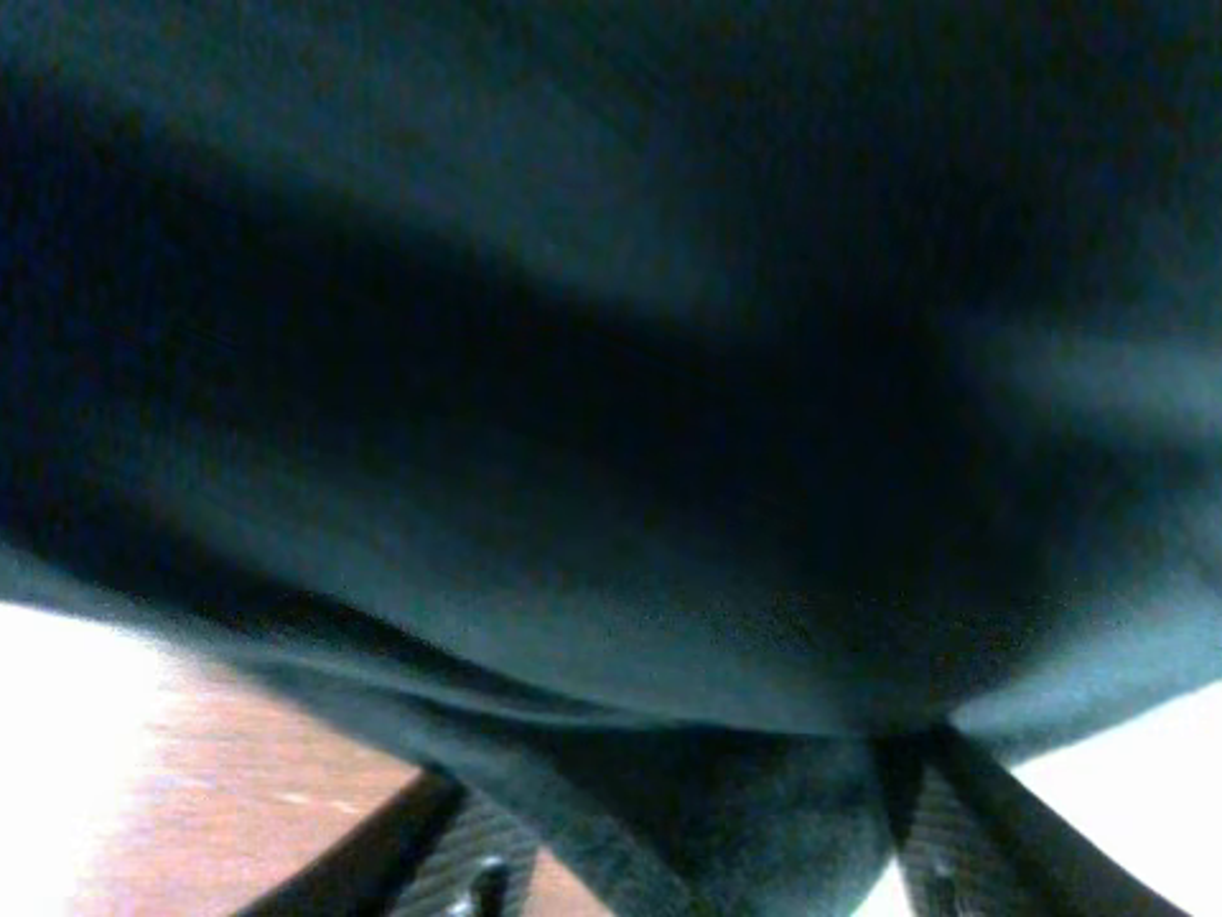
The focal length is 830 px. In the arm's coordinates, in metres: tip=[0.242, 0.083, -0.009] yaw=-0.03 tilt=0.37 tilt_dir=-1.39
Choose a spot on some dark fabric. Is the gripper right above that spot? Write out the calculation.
Dark fabric: pixel (711, 390)
Where the gripper would land: (712, 704)
Offset right in the image ≈ 0.001 m
Offset up in the image ≈ 0.036 m
Image right, in the arm's axes = (cos(yaw), sin(yaw)) = (cos(-0.03), sin(-0.03)) = (1.000, -0.030)
Image up, in the arm's axes = (-sin(yaw), cos(yaw)) = (0.030, 1.000)
Move = offset right * image right + offset up * image up = 0.001 * (1.000, -0.030) + 0.036 * (0.030, 1.000) = (0.002, 0.036) m
New position = tip + move = (0.242, 0.083) + (0.002, 0.036) = (0.244, 0.119) m
Length of the move = sqrt(0.002^2 + 0.036^2) = 0.036 m
Lined up (within 0.02 m)? 0.036 >= 0.02, so no
